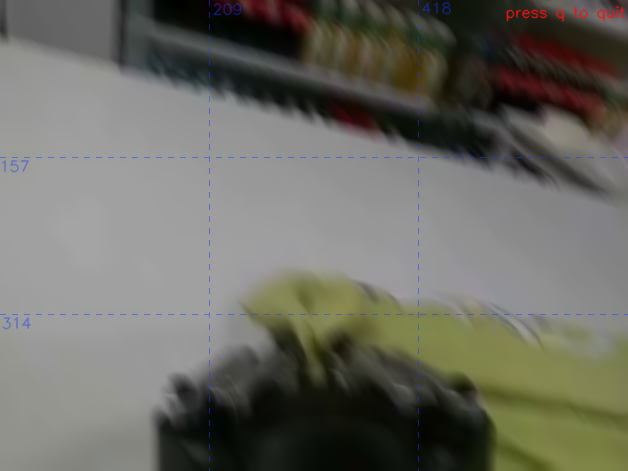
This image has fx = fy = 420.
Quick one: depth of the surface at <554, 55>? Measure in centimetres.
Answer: 135
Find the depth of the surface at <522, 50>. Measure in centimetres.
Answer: 133
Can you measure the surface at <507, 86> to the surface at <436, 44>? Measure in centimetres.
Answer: 27
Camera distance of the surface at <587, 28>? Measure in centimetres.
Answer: 134
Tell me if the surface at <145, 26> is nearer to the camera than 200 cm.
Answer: yes
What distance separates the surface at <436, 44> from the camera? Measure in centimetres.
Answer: 125
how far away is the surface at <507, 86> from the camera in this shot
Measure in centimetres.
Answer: 134
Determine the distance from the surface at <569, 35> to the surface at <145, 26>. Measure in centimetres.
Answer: 127
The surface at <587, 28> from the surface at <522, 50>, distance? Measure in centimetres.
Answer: 21
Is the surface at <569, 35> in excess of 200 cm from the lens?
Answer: no
